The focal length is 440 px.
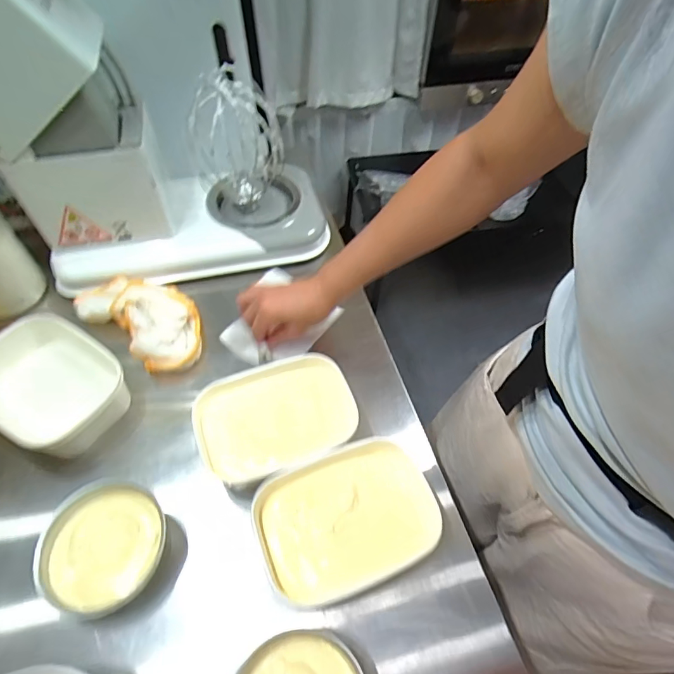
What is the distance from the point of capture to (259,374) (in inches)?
19.56

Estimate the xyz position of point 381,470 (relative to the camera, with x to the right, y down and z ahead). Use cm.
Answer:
(4.4, 13.5, 44.1)

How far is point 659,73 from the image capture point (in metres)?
0.188

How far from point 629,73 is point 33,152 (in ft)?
1.863

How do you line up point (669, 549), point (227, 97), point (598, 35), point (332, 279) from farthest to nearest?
point (227, 97) > point (332, 279) > point (669, 549) > point (598, 35)

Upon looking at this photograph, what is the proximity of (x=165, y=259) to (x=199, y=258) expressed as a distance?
48 millimetres

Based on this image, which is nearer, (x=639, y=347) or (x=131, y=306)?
(x=639, y=347)

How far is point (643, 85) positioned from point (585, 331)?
12.5cm

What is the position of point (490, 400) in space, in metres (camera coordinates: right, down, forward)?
(0.162, 0.067, 0.460)

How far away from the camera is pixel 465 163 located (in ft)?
1.248

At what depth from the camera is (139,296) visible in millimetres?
564

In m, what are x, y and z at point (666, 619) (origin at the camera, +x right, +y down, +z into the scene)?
(0.255, 0.219, 0.339)

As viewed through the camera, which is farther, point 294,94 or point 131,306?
point 294,94

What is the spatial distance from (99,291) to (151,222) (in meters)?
0.118

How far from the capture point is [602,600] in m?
0.367

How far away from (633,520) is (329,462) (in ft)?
0.834

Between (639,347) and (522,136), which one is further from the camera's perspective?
(522,136)

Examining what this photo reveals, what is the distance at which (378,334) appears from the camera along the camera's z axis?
23.59 inches

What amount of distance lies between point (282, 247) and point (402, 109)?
1238 mm

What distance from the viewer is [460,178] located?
0.393 meters

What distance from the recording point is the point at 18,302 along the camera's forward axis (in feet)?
1.983

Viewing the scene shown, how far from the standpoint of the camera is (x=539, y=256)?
1485 millimetres

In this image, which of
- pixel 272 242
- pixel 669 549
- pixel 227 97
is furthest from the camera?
pixel 272 242
